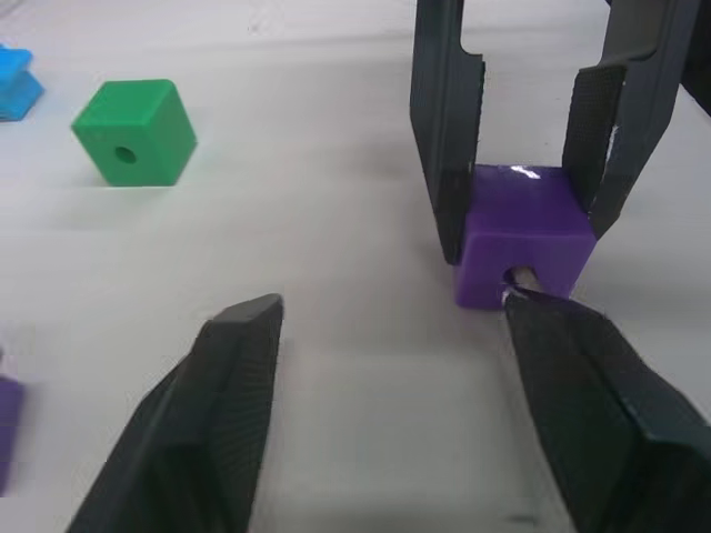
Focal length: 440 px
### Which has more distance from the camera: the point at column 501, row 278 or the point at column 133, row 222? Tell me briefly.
the point at column 133, row 222

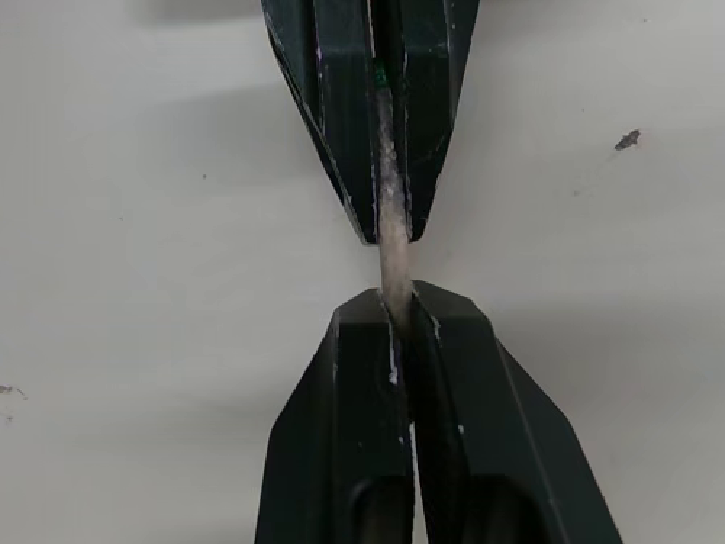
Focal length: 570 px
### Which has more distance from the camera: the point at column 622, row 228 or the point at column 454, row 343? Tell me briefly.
the point at column 622, row 228

